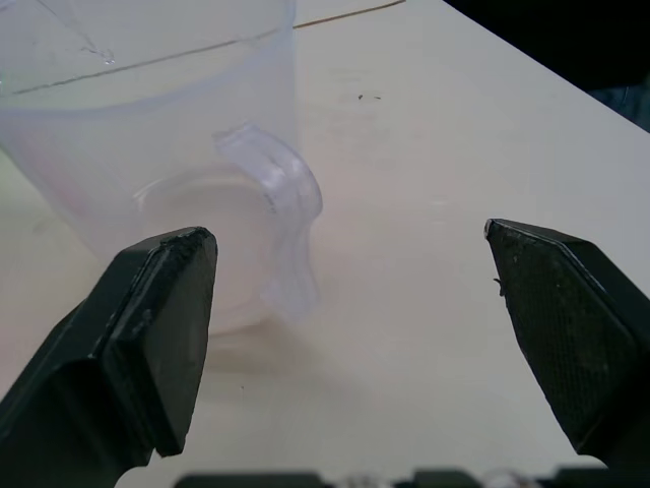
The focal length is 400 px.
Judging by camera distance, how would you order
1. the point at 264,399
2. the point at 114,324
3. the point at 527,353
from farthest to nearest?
the point at 264,399
the point at 527,353
the point at 114,324

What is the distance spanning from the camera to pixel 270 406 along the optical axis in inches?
4.87

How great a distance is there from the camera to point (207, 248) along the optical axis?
3.67 inches

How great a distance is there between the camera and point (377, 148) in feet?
0.711

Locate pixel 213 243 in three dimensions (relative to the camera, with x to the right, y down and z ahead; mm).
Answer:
(-28, 1, 99)

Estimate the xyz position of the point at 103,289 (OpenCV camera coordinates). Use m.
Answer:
(-0.035, 0.008, 0.062)

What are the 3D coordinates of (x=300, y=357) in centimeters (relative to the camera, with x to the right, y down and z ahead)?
(-0.8, 3.9, 13.5)

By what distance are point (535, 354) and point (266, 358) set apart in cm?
8.5

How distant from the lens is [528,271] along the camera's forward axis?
0.081 metres

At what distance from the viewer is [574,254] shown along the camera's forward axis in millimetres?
70

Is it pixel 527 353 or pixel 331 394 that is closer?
pixel 527 353

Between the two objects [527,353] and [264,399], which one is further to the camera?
[264,399]

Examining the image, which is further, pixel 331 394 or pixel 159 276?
pixel 331 394

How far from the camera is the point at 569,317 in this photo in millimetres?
68

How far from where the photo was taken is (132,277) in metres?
0.065

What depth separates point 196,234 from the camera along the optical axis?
0.290 feet

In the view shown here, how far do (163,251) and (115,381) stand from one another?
0.024 meters

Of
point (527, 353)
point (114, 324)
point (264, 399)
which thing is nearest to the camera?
point (114, 324)

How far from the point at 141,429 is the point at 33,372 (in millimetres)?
18

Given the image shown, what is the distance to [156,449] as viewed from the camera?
0.065 metres

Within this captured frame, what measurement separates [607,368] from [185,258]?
7.4 centimetres
